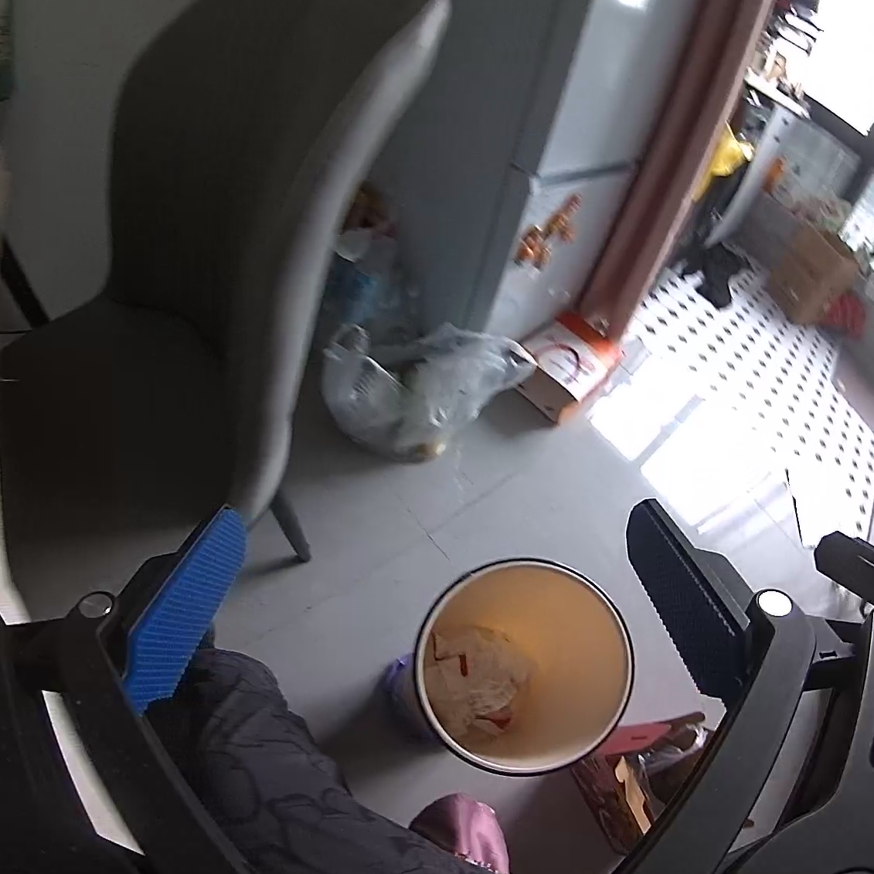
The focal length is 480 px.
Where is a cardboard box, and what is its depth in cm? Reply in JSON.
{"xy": [577, 360], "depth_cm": 115.9}
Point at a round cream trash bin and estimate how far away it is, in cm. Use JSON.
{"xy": [577, 642], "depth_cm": 50.9}
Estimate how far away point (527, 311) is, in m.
1.081
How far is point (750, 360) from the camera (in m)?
1.534
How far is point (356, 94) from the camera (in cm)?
23.4
